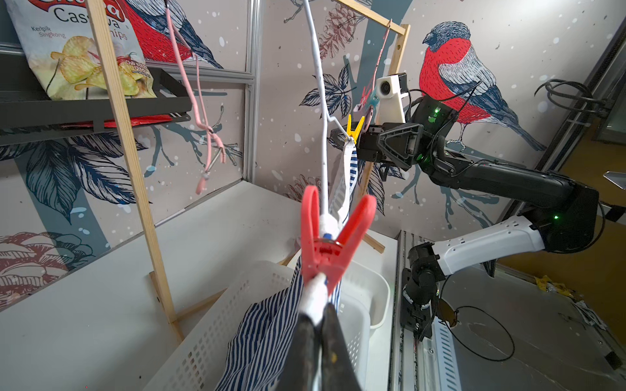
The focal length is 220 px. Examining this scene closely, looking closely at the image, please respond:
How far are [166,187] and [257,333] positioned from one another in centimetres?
56.9

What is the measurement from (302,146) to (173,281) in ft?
2.040

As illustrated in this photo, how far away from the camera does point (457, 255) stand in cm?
48.4

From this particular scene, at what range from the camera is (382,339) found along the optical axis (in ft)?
1.621

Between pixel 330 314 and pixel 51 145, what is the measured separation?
67.9cm

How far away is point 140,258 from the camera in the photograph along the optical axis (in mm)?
563

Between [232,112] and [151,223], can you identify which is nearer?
[151,223]

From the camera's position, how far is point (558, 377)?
1.576ft

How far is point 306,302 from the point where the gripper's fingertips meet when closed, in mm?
23

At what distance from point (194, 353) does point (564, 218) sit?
65.9cm

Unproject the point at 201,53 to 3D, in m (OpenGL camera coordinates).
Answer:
(-0.344, 0.400, -0.684)

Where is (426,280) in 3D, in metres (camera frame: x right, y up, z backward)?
(0.266, -0.194, -0.509)

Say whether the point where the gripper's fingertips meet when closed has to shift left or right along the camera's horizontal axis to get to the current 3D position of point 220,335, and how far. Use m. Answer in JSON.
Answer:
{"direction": "left", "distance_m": 0.160}

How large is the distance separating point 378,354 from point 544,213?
415 mm

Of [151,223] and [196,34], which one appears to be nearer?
[151,223]

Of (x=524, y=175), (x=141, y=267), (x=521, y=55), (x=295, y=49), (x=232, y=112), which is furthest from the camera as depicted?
(x=232, y=112)

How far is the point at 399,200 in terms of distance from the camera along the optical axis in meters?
0.854

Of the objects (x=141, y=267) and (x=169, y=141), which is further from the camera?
(x=169, y=141)

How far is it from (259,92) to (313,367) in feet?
3.210

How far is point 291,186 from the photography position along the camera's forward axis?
3.336 ft

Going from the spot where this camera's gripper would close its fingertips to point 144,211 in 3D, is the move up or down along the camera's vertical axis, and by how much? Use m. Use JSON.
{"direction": "up", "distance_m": 0.023}

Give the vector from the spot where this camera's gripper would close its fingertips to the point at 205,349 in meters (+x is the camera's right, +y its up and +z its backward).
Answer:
(-0.171, -0.189, -0.259)

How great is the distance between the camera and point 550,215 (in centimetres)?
40.7

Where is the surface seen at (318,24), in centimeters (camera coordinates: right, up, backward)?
(2.2, 52.8, -74.5)

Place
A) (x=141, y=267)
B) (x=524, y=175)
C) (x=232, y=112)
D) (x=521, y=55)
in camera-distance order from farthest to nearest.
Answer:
(x=232, y=112)
(x=521, y=55)
(x=141, y=267)
(x=524, y=175)

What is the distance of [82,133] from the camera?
0.363 metres

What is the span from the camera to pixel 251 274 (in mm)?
464
